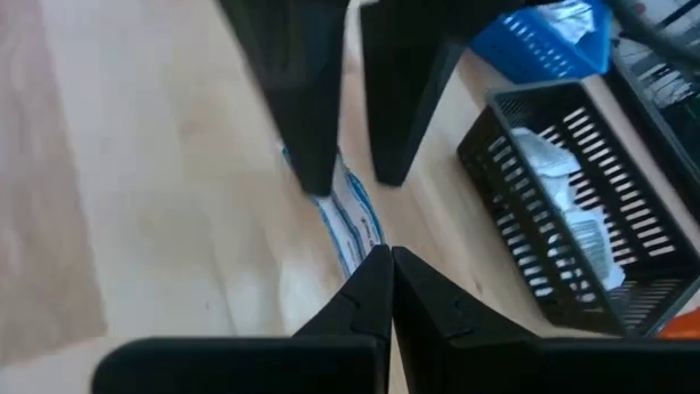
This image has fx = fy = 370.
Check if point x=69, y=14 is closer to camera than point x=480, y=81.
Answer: yes
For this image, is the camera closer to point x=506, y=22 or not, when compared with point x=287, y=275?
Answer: no
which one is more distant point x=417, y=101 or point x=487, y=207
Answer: Point x=487, y=207, it's more distant.
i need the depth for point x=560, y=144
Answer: Point x=560, y=144 sits about 27.5 centimeters away.
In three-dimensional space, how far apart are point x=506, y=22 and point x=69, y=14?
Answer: ~28.4 centimeters
